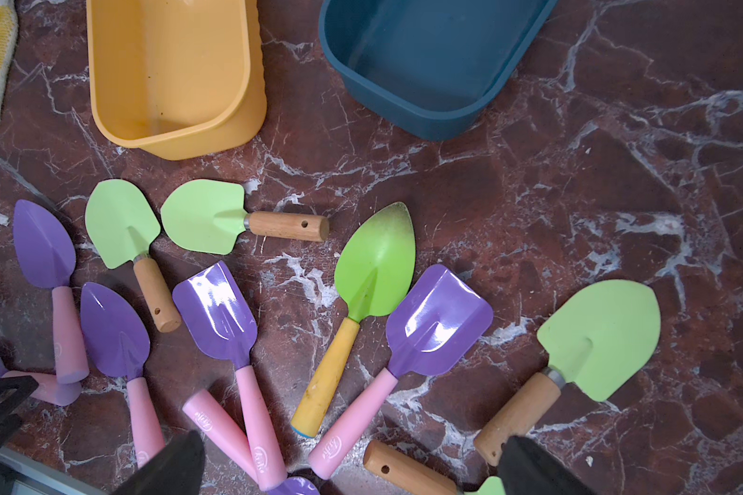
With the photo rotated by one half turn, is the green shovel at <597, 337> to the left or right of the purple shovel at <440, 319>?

left

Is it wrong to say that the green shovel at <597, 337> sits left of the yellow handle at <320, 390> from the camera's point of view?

yes

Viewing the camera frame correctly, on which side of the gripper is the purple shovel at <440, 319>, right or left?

right

